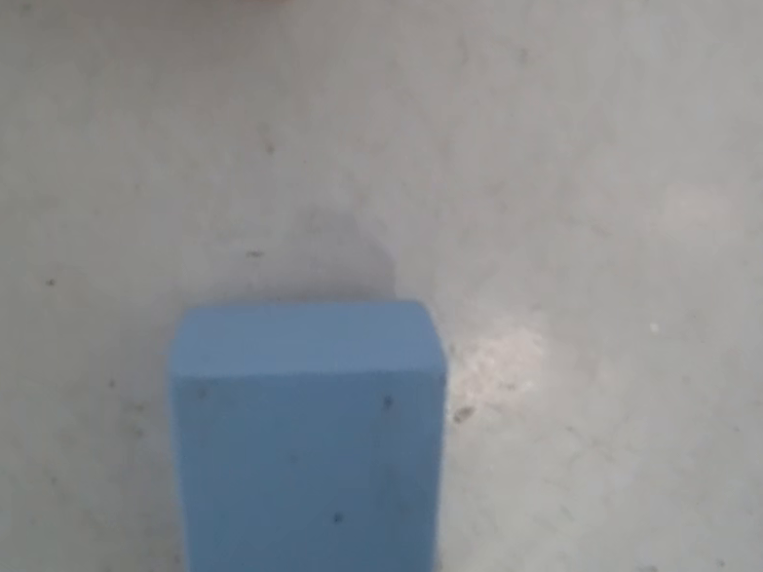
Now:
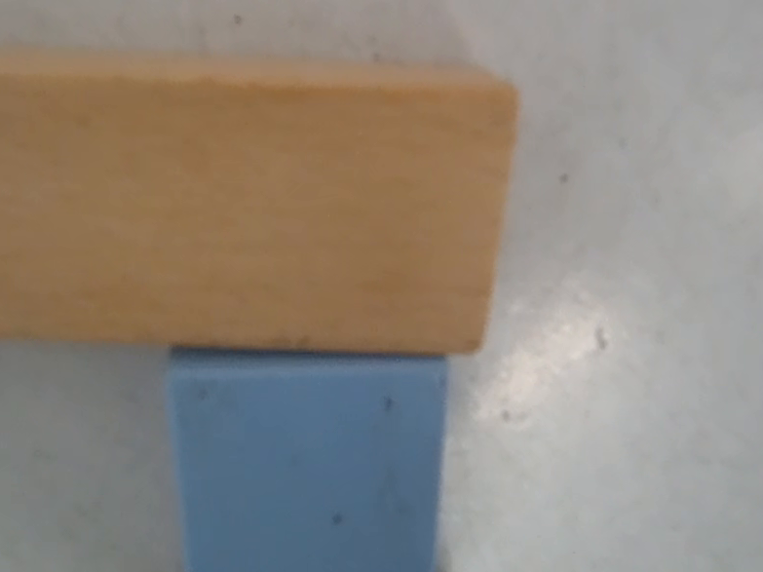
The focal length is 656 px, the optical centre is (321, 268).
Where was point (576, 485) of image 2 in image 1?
[435, 241]
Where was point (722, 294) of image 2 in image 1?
[590, 10]
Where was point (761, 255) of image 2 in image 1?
out of view
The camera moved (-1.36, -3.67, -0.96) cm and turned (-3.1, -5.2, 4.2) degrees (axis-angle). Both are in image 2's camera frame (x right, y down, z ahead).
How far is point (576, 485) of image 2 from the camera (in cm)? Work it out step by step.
Match in image 1: (435, 241)
Lens distortion: small, but non-square pixels can throw off triangulation
Depth: about 9.0 cm
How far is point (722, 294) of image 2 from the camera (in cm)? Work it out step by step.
Match in image 1: (590, 10)
Lens distortion: small, but non-square pixels can throw off triangulation
Depth: about 7.9 cm
